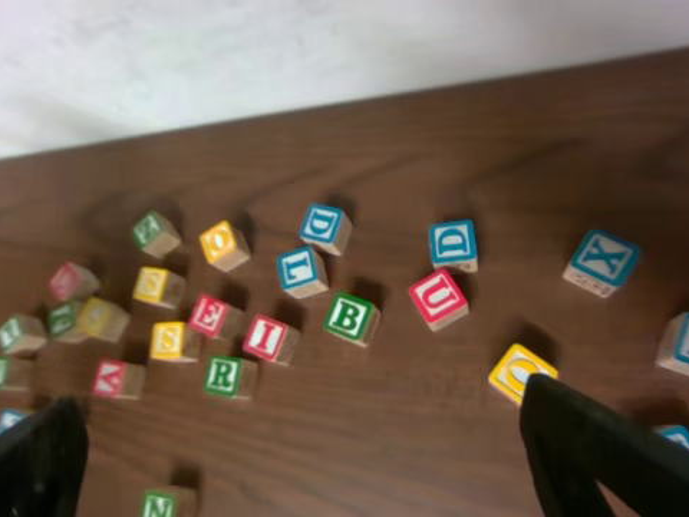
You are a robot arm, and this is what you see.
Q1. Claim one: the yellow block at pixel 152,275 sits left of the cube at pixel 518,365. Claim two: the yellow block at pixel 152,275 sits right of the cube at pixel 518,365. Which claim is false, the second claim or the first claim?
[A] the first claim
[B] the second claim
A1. B

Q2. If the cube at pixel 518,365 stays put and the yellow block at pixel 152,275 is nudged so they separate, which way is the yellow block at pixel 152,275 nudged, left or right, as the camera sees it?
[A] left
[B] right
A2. A

